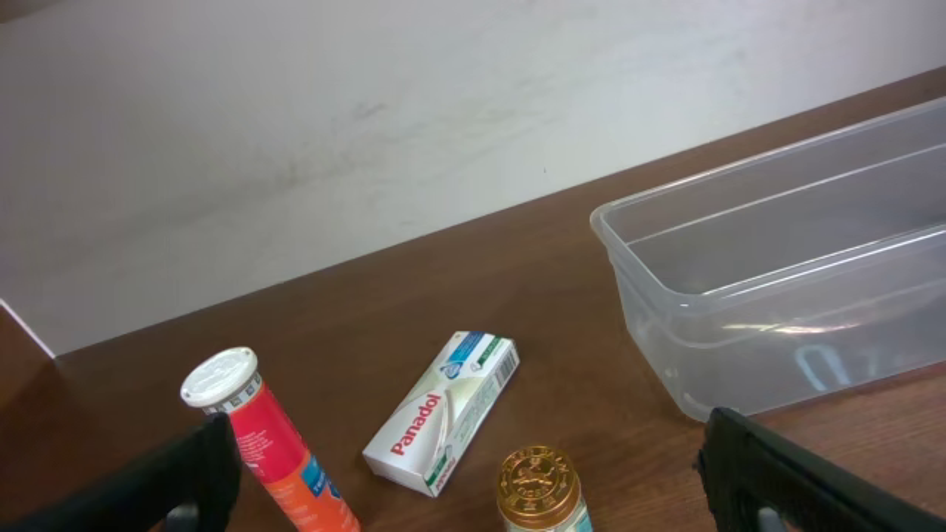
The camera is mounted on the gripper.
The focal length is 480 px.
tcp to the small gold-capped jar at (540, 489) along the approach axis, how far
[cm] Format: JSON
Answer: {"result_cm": 7.5}
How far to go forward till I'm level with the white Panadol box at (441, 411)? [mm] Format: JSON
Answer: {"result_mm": 163}
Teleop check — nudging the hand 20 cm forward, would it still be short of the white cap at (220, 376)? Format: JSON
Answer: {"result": false}
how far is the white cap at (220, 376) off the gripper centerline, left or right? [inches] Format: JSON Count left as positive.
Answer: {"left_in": 4.2}
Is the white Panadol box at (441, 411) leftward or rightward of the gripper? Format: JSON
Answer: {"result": "left"}
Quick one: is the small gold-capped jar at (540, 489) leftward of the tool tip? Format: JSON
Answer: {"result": false}
